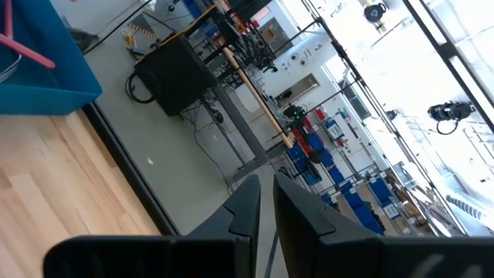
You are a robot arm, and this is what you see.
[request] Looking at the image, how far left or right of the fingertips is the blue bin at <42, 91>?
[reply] 26.3cm left
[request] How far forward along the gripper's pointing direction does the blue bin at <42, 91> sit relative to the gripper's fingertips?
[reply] 21.2cm
